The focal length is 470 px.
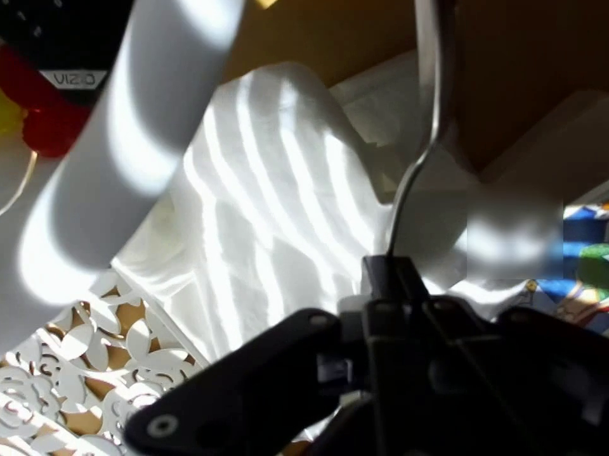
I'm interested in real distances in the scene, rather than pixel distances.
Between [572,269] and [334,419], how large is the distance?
0.626 feet

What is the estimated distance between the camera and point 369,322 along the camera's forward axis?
11.9cm

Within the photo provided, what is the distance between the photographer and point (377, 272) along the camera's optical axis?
15.2 centimetres

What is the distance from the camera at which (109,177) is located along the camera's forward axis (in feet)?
0.308

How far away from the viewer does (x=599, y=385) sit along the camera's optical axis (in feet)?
0.336

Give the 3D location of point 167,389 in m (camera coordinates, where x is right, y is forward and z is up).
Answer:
(-0.076, 0.259, -0.090)

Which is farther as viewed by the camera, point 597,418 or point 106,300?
point 106,300

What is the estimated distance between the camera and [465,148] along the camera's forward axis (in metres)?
0.251

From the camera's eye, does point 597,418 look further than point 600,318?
No

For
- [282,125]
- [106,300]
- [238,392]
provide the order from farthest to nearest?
1. [106,300]
2. [282,125]
3. [238,392]

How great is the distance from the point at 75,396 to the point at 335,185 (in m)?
0.189

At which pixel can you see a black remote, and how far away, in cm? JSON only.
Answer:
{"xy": [69, 38], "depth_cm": 17.7}

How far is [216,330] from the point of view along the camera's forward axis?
24.3cm

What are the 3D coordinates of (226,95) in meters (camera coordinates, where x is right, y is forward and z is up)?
(-0.033, 0.200, 0.057)

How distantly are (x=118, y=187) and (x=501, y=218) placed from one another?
18.9cm

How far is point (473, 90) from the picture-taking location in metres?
0.241

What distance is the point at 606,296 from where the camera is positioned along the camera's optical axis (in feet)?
0.800
